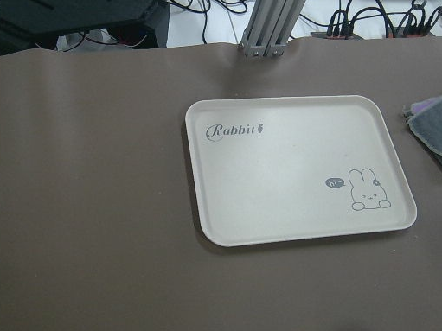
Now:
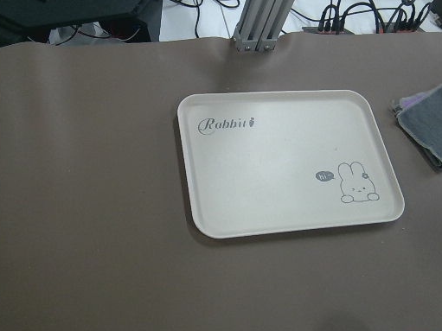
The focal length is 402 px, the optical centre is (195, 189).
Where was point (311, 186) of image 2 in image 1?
[321, 193]
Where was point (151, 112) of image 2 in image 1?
[159, 119]
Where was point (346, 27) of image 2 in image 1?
[355, 32]
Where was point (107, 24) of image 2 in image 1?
[115, 30]
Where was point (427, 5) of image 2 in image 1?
[437, 9]
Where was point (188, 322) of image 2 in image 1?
out of view
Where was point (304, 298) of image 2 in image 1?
[314, 308]
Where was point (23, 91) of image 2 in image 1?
[31, 97]
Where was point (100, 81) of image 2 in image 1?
[108, 88]
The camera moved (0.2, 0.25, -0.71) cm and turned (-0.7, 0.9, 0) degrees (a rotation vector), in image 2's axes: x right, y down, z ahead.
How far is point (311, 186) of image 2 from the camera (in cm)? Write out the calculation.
In image 1: (321, 193)
Lens distortion: small
Without the rotation = (321, 193) rotated by (0.7, -0.9, 0) degrees = (314, 188)
Parallax in x = 314 - 311 = 3 px, too small to triangulate
Depth by eye ≈ 57.1 cm
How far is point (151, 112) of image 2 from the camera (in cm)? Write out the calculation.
In image 1: (159, 119)
Lens distortion: small
Without the rotation = (159, 119) rotated by (0.7, -0.9, 0) degrees = (153, 114)
Parallax in x = 153 - 151 = 2 px, too small to triangulate
Depth by eye ≈ 58.1 cm
